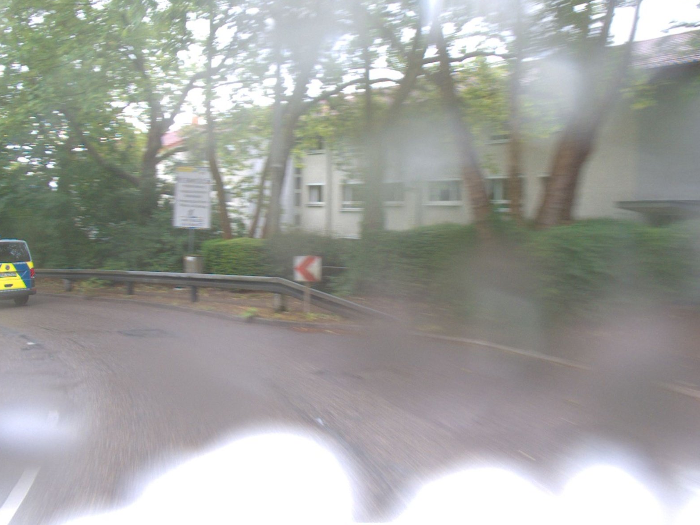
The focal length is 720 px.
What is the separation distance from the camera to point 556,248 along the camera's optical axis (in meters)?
11.6

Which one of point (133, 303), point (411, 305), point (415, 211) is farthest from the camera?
point (415, 211)

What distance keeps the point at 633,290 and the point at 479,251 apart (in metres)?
3.43

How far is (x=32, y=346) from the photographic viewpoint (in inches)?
511

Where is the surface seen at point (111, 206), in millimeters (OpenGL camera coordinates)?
(-9055, 2008, -27128)

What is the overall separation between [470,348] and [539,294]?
1753 mm

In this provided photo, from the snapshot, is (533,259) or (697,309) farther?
(697,309)

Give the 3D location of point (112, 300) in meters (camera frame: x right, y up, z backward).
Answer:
(-7.20, -1.11, -21.67)

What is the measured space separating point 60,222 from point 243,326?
14.9 metres

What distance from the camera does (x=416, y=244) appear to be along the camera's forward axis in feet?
52.9

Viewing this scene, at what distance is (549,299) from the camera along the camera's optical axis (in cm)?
1178

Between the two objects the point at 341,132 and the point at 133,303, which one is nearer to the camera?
the point at 133,303

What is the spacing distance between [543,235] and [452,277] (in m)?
3.42

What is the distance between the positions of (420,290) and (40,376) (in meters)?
8.97

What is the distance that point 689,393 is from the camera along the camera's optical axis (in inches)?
287

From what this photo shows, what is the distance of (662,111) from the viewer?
2420 centimetres

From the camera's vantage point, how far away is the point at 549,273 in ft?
38.5

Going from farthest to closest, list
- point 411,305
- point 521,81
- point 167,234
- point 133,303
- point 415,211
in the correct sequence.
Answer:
point 415,211
point 167,234
point 133,303
point 411,305
point 521,81

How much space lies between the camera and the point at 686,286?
41.0 ft

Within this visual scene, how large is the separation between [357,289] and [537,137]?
29.4ft

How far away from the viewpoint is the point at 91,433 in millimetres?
6411

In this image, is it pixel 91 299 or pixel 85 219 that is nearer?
pixel 91 299

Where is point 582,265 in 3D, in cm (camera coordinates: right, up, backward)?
(375, -4, -1166)
